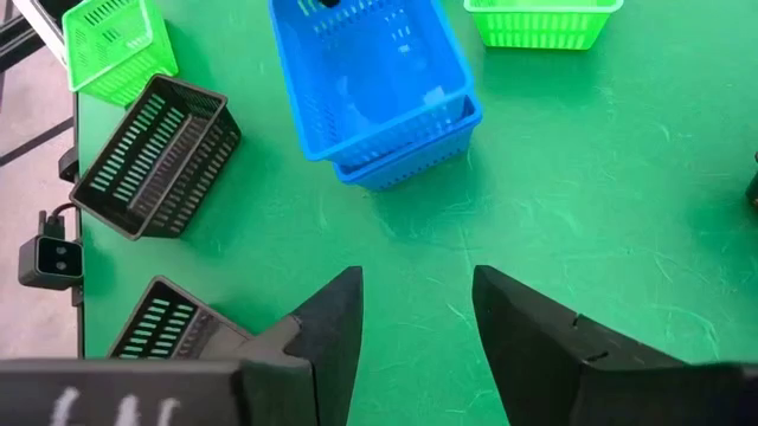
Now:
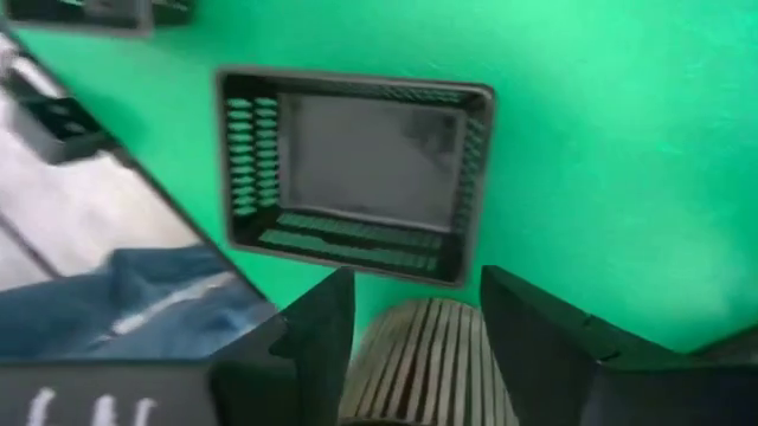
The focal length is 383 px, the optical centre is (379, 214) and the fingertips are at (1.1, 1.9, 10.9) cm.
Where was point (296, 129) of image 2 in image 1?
[199, 337]
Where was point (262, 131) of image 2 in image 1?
[170, 327]
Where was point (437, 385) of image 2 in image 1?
out of view
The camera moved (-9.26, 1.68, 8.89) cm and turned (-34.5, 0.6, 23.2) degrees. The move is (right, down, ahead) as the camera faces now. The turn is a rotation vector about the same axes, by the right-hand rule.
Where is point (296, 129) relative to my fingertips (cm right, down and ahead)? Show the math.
In image 1: (199, 337)
Lens distortion: small
Without the rotation = (199, 337) rotated by (34.5, -0.6, -23.2) degrees = (219, 166)
Disparity in x = 219 - 296 = -77 px
Pixels from centre = 219 - 379 = -160 px
Depth = (focal length * move right - pixels from centre * move ahead) / disparity = (383 * (-9.26) - (-160) * 8.89) / (-77) = (-3546.58 - (-1422.4)) / (-77) = -2124.18 / (-77) = 27.6 cm
Right of the camera = (x - centre x) * depth / focal length = (296 - 379) * 27.6 / 383 = -6.0 cm
Down from the camera = (y - centre y) * depth / focal length = (129 - 214) * 27.6 / 383 = -6.1 cm
Offset = (right, down, depth) - fingertips = (-6.0, -6.1, 27.6) - (1.1, 1.9, 10.9) = (-7.1, -8.0, 16.7) cm
Between the fingers? no
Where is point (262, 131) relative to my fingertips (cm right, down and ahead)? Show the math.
In image 1: (170, 327)
Lens distortion: small
Without the rotation = (170, 327) rotated by (34.5, -0.6, -23.2) degrees = (189, 169)
Disparity in x = 189 - 262 = -73 px
Pixels from centre = 189 - 379 = -190 px
Depth = (focal length * move right - pixels from centre * move ahead) / disparity = (383 * (-9.26) - (-190) * 8.89) / (-73) = (-3546.58 - (-1689.1)) / (-73) = -1857.48 / (-73) = 25.4 cm
Right of the camera = (x - centre x) * depth / focal length = (262 - 379) * 25.4 / 383 = -7.8 cm
Down from the camera = (y - centre y) * depth / focal length = (131 - 214) * 25.4 / 383 = -5.5 cm
Offset = (right, down, depth) - fingertips = (-7.8, -5.5, 25.4) - (1.1, 1.9, 10.9) = (-8.9, -7.4, 14.5) cm
Between the fingers? no
